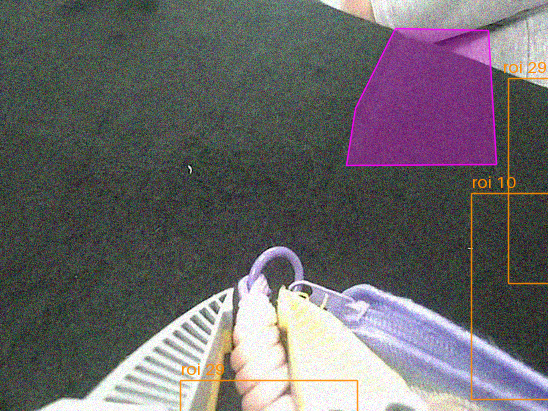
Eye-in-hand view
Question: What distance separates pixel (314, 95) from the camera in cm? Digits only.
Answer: 32.9

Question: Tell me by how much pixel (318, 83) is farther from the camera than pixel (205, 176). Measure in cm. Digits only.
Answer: 5.4

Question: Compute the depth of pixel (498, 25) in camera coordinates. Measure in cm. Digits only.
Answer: 47.8

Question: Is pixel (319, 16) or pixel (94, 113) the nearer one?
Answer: pixel (94, 113)

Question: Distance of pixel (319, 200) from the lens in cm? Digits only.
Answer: 28.2

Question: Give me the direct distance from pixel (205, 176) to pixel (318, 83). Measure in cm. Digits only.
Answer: 13.4

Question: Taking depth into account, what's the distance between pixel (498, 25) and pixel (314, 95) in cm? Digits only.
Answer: 31.5

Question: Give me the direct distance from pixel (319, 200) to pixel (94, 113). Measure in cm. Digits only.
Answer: 18.4

